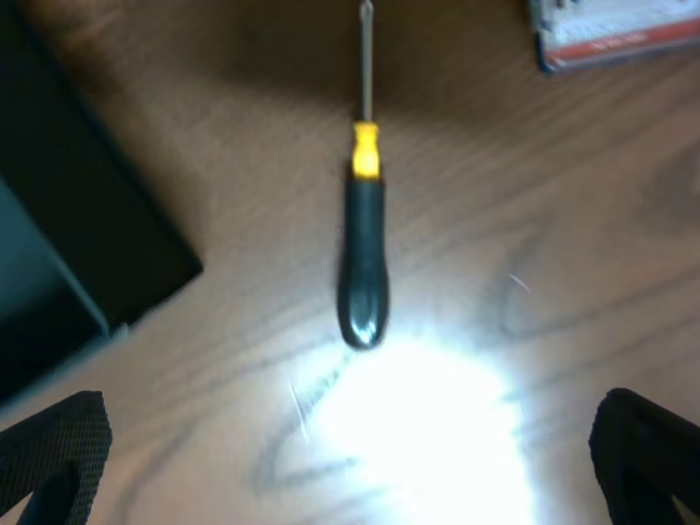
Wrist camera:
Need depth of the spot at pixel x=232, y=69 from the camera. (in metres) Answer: ~0.207 metres
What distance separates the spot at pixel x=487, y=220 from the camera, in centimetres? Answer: ~21.7 centimetres
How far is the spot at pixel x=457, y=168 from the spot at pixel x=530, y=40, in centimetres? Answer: ~6.1 centimetres
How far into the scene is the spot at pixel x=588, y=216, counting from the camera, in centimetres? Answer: ~21.5 centimetres
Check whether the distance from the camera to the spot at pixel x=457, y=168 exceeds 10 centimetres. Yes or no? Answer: Yes
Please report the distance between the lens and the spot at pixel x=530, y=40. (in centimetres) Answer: ~20.2 centimetres
